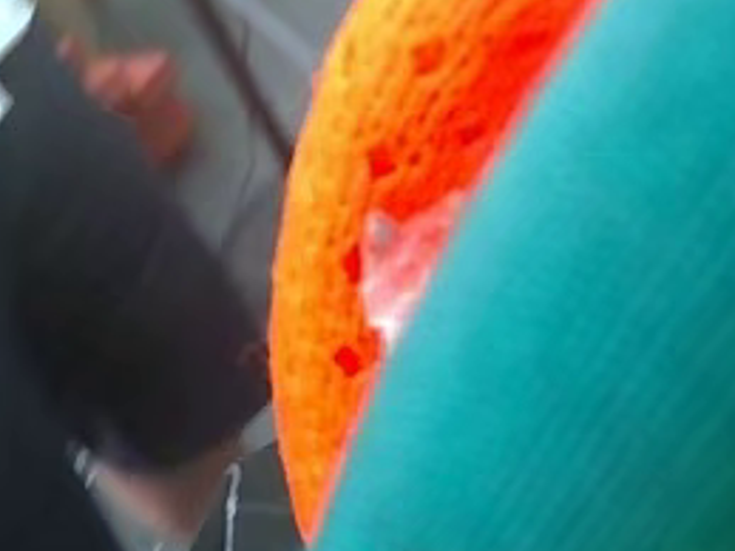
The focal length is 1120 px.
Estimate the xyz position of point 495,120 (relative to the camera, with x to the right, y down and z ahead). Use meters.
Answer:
(0.007, -0.008, 0.062)

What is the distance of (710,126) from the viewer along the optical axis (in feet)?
0.150

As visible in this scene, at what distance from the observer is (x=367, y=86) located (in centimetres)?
6.3

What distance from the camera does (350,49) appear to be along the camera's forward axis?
0.064 metres

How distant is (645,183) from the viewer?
4.7cm

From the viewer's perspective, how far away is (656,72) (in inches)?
1.86

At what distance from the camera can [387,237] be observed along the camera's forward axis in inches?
2.52

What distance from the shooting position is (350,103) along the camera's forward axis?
64 mm

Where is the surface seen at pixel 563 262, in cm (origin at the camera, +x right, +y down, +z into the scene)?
(0.8, 0.0, 4.8)

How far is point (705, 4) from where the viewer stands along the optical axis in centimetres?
4.6

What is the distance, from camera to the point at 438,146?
0.205ft
